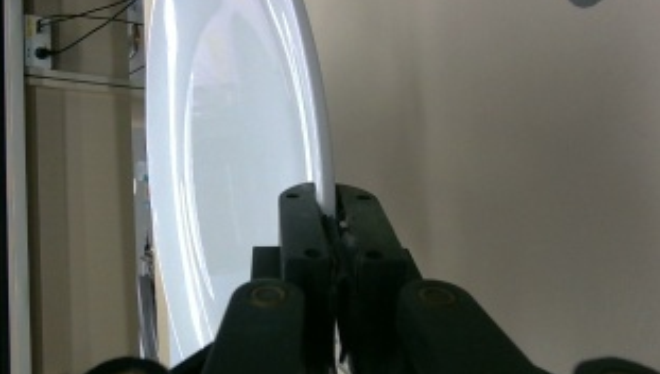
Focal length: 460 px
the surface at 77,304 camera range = 144.2 centimetres
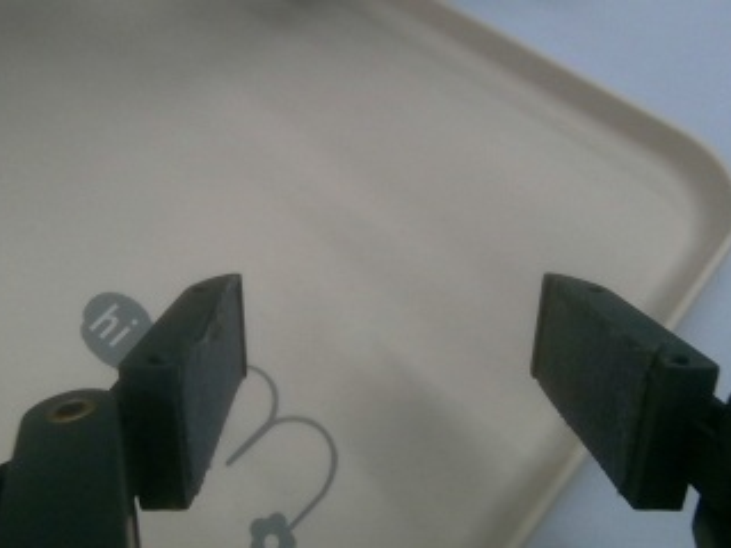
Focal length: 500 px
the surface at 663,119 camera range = 19.8 centimetres
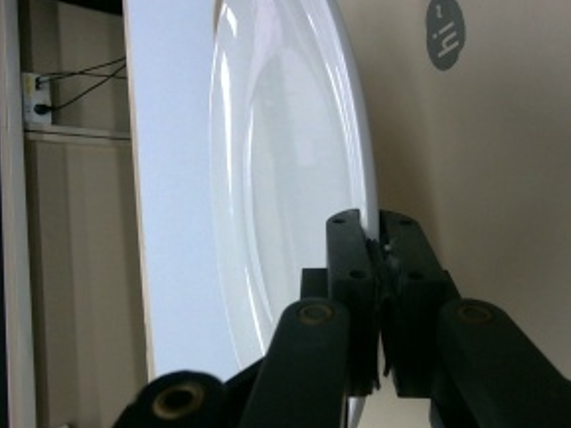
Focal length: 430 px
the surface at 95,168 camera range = 164.3 centimetres
